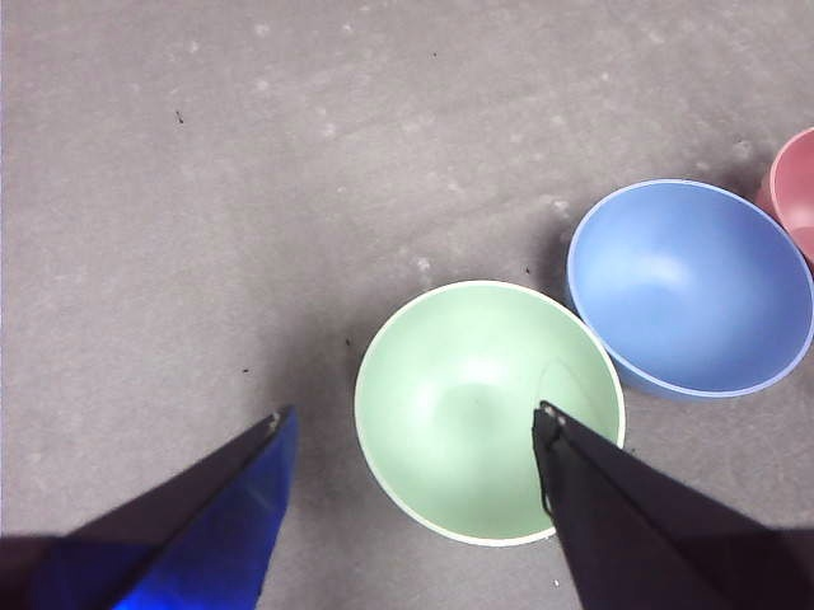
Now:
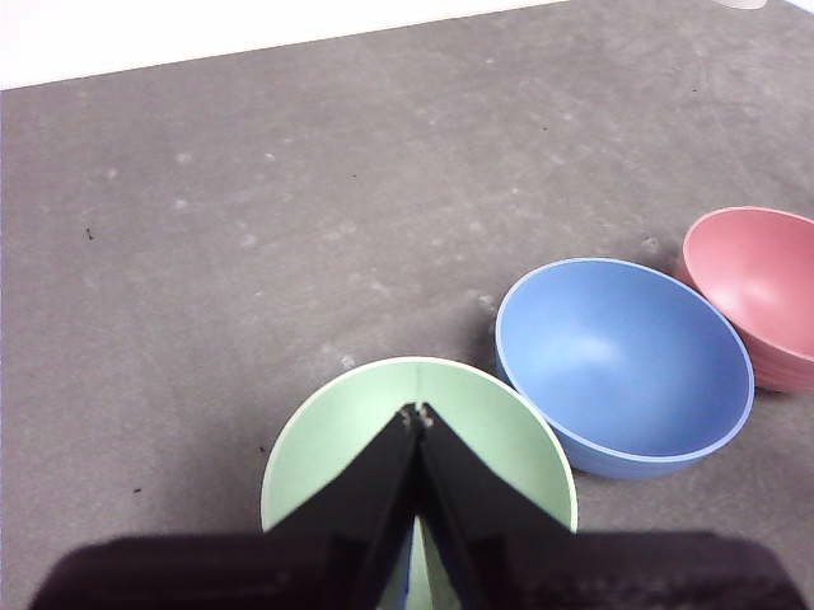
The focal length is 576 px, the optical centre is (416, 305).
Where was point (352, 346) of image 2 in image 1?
[428, 249]
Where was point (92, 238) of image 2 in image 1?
[182, 122]
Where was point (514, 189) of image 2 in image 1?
[604, 75]
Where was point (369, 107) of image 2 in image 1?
out of view
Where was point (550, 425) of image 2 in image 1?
[609, 354]
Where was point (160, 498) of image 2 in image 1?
[265, 379]
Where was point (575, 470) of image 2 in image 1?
[626, 387]
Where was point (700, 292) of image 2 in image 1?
[781, 225]
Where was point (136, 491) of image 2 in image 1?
[245, 370]
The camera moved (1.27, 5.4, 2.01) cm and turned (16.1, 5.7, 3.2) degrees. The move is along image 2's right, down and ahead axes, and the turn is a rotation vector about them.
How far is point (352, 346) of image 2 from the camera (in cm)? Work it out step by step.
Same point in image 1: (428, 249)
Lens distortion: small
Corrected for the turn = (428, 249) rotated by (-16.1, -5.7, -3.2) degrees = (371, 413)
Parallax in y = 413 - 346 = 67 px
Pixels from centre = 413 - 305 = 108 px
Depth = (focal length × move down - pixels from centre × move ahead) / parallax = (576 × 5.4 - 108 × 2.01) / 67 = (3110.4 - 217.08) / 67 = 2893.32 / 67 = 43.2 cm
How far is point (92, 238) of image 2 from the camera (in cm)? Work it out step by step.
Same point in image 1: (182, 122)
Lens distortion: small
Corrected for the turn = (182, 122) rotated by (-16.1, -5.7, -3.2) degrees = (119, 300)
Parallax in y = 300 - 238 = 62 px
Pixels from centre = 300 - 305 = -5 px
Depth = (focal length × move down - pixels from centre × move ahead) / parallax = (576 × 5.4 - (-5) × 2.01) / 62 = (3110.4 - (-10.05)) / 62 = 3120.45 / 62 = 50.3 cm
